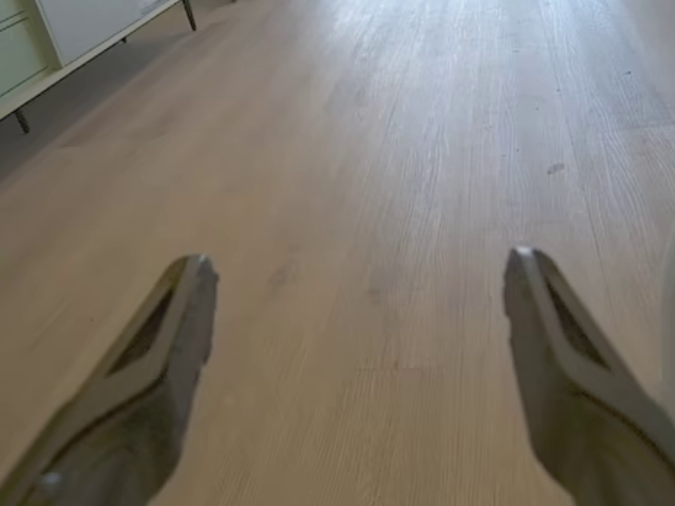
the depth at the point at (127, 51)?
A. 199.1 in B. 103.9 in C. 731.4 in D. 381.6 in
B. 103.9 in
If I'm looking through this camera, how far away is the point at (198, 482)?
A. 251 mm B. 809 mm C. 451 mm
B. 809 mm
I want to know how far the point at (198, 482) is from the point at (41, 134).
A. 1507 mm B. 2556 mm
A. 1507 mm
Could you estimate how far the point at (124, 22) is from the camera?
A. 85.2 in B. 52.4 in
A. 85.2 in
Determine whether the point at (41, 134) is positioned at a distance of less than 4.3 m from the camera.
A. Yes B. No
A. Yes
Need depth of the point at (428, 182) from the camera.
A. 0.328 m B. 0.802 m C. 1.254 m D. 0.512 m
C. 1.254 m
